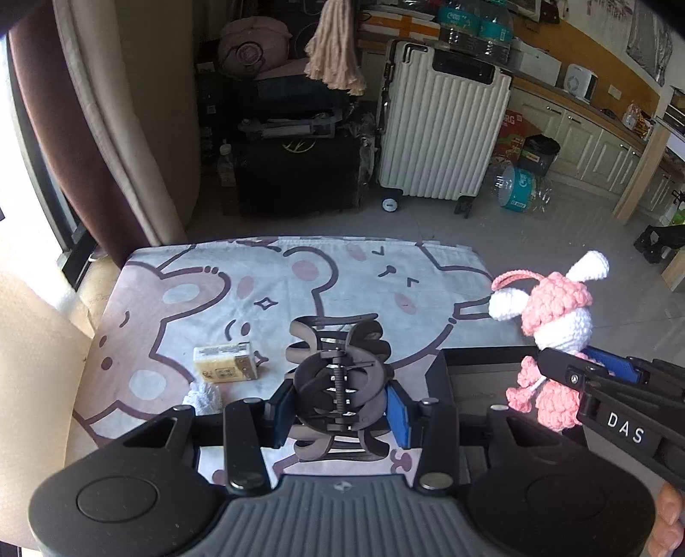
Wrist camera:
**What depth does the camera see the black open box at column 441, row 373 at (centimeters)? A rough figure will do.**
37

**hey which is further back, the point at column 409, row 51 or the yellow carton at column 225, row 364**
point at column 409, row 51

**What's the depth to the bear-print cloth at column 300, row 279 (centimeters)? A rough figure will do.**
52

**is the point at column 368, row 221 behind the point at column 550, row 393 depth-wise**
yes

**Estimate how far from the lens the point at column 190, row 106 is. Measure in centimeters. A rough figure will do.**
65

**Camera distance of the point at column 268, row 162 (centimeters)? A rough figure will do.**
75

**is the point at column 155, row 284 further away than 40 centimeters from cam**
yes

**Depth of the point at column 321, row 220 from the viewer (centimeters)? A rough figure will do.**
90

